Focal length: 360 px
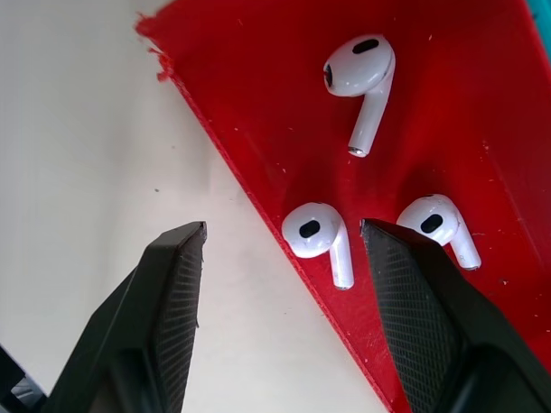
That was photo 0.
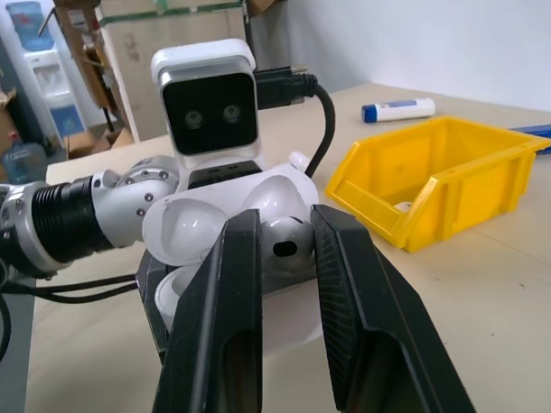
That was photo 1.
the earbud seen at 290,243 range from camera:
0.094 meters
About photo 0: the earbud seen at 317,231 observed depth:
0.110 meters
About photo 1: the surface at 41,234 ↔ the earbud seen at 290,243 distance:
0.197 meters
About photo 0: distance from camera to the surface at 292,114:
0.115 meters
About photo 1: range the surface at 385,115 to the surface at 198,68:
0.585 meters
